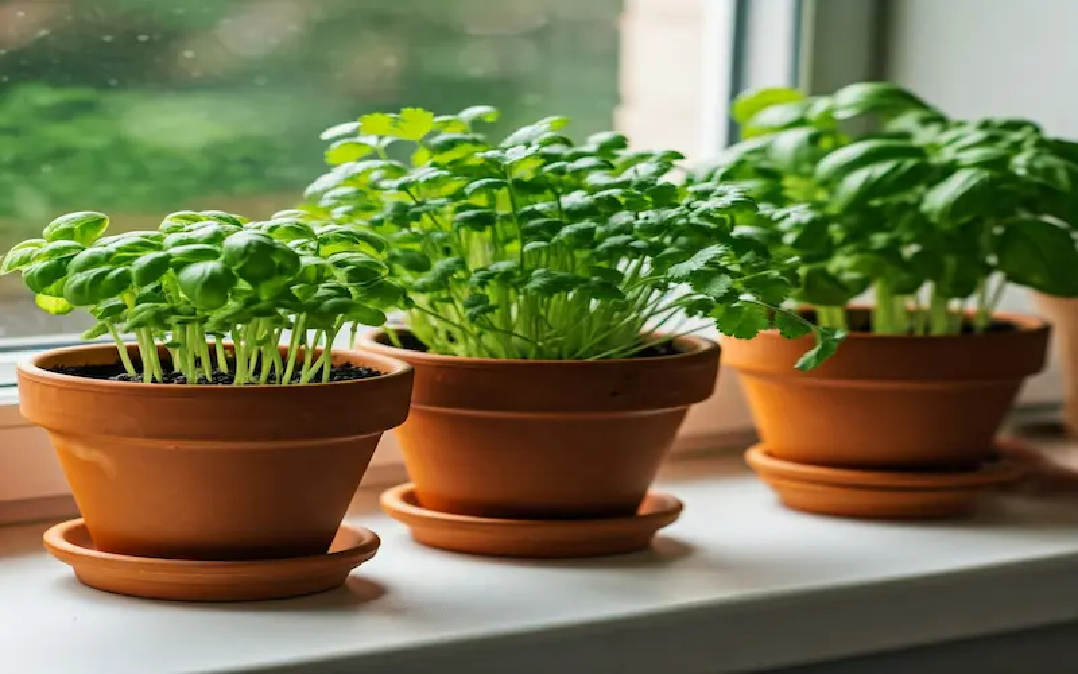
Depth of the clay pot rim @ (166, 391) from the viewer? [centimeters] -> It's 86.5 cm away.
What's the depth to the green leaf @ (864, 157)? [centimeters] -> Maybe 105.3 cm.
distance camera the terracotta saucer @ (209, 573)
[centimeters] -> I'd say 88.4 cm.
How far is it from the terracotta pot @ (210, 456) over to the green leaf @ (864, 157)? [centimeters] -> Roughly 36.3 cm in a straight line.
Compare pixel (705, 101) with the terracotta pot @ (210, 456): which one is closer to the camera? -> The terracotta pot @ (210, 456) is nearer.
